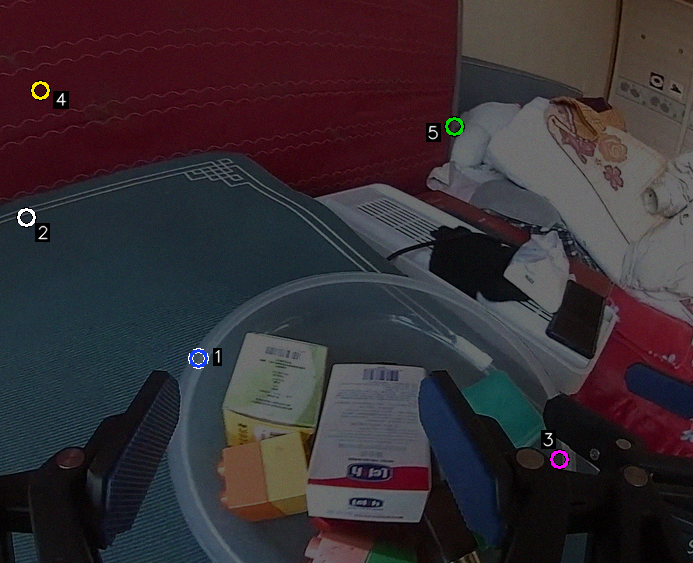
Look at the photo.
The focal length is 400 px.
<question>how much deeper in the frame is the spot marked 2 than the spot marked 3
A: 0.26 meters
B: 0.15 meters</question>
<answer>B: 0.15 meters</answer>
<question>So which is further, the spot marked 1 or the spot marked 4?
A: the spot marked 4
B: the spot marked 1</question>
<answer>A: the spot marked 4</answer>
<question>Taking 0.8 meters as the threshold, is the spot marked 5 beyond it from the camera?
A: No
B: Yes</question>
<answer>B: Yes</answer>
